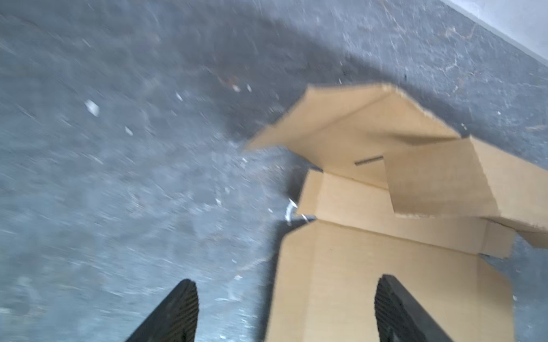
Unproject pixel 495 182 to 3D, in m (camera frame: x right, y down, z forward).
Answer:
(0.118, 0.005, 0.141)

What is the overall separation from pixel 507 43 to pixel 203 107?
612mm

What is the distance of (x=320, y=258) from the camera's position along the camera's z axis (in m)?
0.301

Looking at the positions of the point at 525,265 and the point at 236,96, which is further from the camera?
the point at 525,265

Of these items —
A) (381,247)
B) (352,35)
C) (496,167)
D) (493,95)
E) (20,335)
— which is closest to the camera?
(496,167)

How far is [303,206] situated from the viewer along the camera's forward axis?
0.988 ft

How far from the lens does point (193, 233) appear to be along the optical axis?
10.34 inches

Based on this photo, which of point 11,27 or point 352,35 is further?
point 352,35

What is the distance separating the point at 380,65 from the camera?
1.208 ft

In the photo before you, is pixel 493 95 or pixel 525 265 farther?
pixel 493 95

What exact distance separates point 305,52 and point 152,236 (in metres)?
0.251

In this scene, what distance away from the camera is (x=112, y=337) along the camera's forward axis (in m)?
0.235

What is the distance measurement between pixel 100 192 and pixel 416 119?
248 millimetres

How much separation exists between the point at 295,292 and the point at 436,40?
0.423 m

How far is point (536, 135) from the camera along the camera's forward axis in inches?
19.43

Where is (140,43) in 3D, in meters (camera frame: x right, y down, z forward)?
(-0.130, -0.117, 0.261)

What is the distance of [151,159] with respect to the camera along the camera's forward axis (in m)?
0.256

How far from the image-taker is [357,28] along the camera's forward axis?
36.1 cm

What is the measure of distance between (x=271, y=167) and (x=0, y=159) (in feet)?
0.722

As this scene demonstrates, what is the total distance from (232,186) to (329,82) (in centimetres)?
17.3

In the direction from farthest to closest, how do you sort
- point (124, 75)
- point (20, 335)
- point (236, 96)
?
point (236, 96)
point (124, 75)
point (20, 335)

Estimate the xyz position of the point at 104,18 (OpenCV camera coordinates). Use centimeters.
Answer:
(-16.0, -13.6, 25.2)

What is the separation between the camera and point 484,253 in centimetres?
39.5
